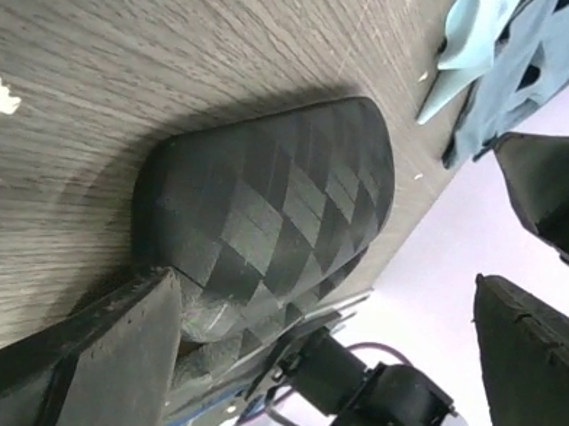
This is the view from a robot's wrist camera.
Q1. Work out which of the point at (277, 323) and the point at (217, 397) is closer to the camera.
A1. point at (277, 323)

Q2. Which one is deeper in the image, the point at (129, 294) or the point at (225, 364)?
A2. point at (225, 364)

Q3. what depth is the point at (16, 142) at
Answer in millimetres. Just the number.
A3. 128

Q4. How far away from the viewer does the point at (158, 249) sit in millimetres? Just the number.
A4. 158

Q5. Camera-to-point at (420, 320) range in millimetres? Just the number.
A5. 879

